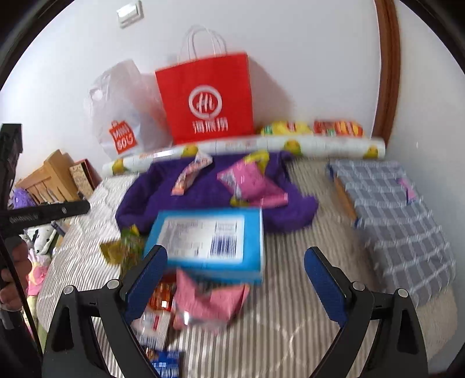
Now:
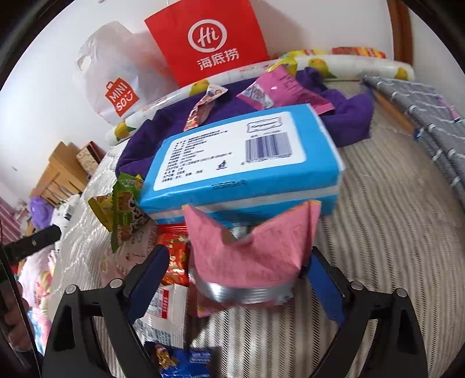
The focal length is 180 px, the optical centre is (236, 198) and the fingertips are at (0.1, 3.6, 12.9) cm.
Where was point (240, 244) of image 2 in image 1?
[201, 298]
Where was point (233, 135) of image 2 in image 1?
[205, 230]
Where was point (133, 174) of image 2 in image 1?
[130, 225]
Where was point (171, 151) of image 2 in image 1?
[164, 228]
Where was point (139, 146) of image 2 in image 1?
[135, 198]
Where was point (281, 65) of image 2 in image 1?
[254, 162]
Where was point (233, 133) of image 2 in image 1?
[206, 229]
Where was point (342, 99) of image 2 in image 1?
[295, 197]
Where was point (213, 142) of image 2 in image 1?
[193, 232]
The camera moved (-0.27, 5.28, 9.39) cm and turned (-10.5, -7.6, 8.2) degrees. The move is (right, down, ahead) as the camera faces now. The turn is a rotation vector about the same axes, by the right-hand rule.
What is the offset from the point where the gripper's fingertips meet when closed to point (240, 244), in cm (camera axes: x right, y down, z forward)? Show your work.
In image 1: (201, 298)
Lens distortion: too large to triangulate
Depth: about 9.4 cm
Right of the camera = (x - centre x) * depth / focal length = (240 - 236) * 9.4 / 180 = 0.2 cm
Down from the camera = (y - centre y) * depth / focal length = (244 - 198) * 9.4 / 180 = 2.4 cm
Offset = (right, down, depth) - fingertips = (0.2, 2.4, 9.4) - (0.1, 3.6, 12.9) = (0.1, -1.2, -3.5) cm
Between the fingers? no
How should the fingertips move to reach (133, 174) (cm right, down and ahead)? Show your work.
In image 1: (130, 225)
Lens distortion: too large to triangulate
Depth: about 22.2 cm
Right of the camera: about -14.6 cm
Down from the camera: about -3.4 cm
Offset = (right, down, depth) - fingertips = (-14.6, -3.4, 22.2) - (0.1, 3.6, 12.9) = (-14.7, -7.0, 9.3) cm
Between the fingers? no
